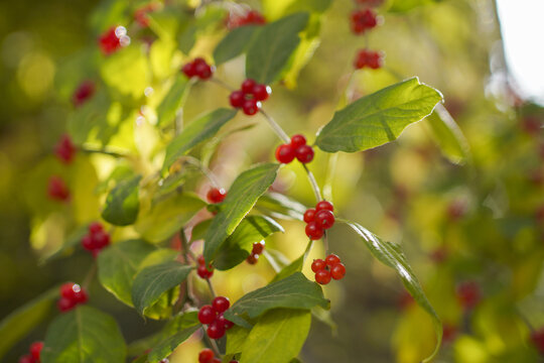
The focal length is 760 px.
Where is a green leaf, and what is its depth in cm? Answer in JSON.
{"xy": [378, 117], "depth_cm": 29.0}
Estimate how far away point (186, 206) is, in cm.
33.4
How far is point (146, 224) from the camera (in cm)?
34.5
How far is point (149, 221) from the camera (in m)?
0.344
